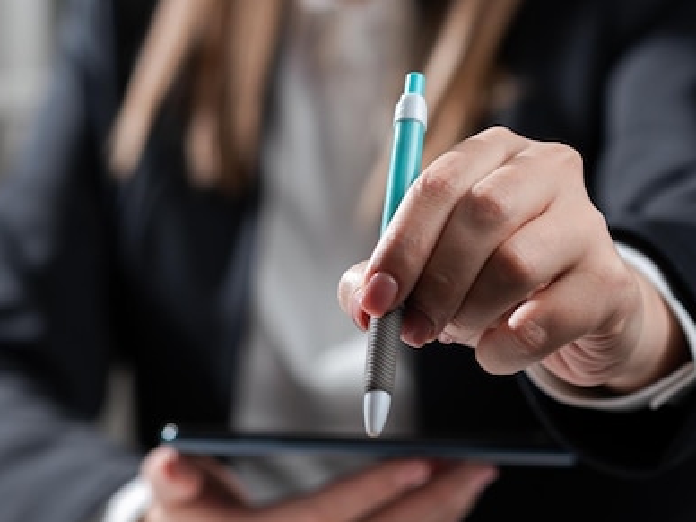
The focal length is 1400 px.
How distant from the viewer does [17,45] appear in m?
1.28

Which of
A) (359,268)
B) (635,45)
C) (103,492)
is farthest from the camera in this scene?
(635,45)

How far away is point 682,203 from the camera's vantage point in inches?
23.2

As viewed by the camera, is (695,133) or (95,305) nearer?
(695,133)

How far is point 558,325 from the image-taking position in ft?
1.25

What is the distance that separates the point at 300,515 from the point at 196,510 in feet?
0.19

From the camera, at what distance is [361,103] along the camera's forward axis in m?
0.83

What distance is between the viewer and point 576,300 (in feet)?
1.27

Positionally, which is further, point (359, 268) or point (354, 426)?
point (354, 426)

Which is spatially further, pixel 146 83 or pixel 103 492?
pixel 146 83

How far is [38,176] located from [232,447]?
429mm

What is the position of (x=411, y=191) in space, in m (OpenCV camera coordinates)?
(0.02, -0.02, 0.35)

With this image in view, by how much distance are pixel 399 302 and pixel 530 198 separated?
0.16 feet

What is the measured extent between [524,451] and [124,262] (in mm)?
449

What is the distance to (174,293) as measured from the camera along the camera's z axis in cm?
84

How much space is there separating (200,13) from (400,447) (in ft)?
1.45

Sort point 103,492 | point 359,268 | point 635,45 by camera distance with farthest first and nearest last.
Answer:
point 635,45
point 103,492
point 359,268

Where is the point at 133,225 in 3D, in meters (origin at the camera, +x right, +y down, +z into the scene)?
(-0.13, -0.02, 0.86)

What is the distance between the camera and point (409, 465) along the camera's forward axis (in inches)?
20.2

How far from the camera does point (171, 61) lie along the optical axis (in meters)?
0.85

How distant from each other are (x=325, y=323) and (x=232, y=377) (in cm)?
6

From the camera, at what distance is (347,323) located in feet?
2.62

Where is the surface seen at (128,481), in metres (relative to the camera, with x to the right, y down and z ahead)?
(-0.10, 0.10, 0.61)
